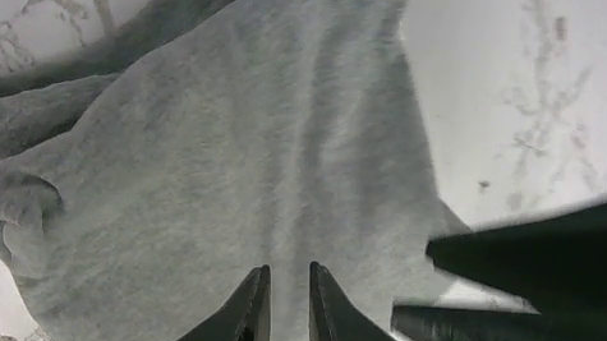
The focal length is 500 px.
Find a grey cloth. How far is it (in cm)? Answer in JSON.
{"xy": [242, 133], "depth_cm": 19.7}
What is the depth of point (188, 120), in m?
0.178
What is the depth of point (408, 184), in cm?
22.1
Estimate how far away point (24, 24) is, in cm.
19.1
